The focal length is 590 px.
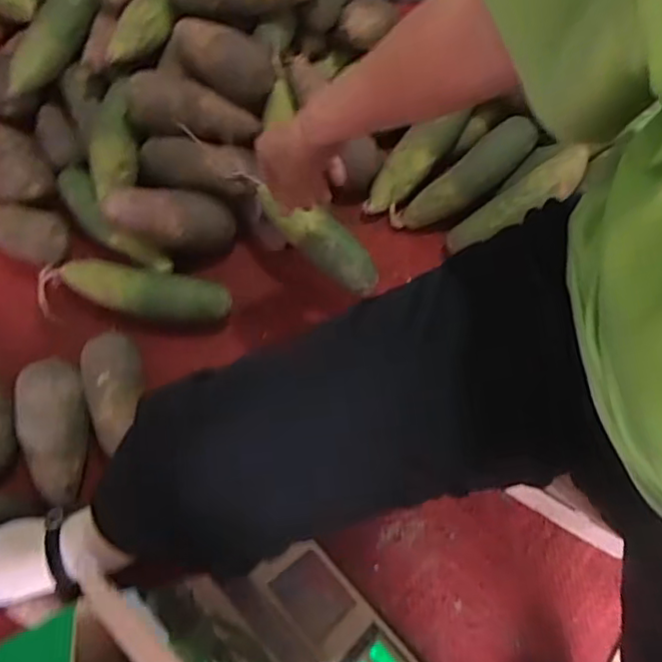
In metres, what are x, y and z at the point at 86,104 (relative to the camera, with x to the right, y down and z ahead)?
(-0.337, -0.317, 0.881)

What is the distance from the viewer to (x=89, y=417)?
70.8 cm

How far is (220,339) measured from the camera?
0.764 metres

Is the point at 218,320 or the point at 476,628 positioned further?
the point at 218,320

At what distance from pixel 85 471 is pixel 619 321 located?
0.609 m

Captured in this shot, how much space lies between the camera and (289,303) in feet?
2.586

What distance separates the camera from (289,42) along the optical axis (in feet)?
2.678

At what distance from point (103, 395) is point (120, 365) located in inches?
1.61

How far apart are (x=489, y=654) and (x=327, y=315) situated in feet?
1.452

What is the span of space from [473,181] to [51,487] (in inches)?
24.52

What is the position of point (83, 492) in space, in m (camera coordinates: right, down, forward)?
(-0.269, 0.182, 0.681)

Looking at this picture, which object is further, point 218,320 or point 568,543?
point 218,320

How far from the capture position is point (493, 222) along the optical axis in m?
0.738

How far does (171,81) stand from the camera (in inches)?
29.40

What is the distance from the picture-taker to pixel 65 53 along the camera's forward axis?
859 mm

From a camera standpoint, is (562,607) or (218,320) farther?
(218,320)

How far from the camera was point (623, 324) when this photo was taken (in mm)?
271

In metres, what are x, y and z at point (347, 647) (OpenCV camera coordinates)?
(0.020, 0.328, 0.601)

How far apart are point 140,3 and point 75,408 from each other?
0.516 meters

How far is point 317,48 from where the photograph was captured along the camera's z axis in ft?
2.850

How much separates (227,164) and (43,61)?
330 millimetres
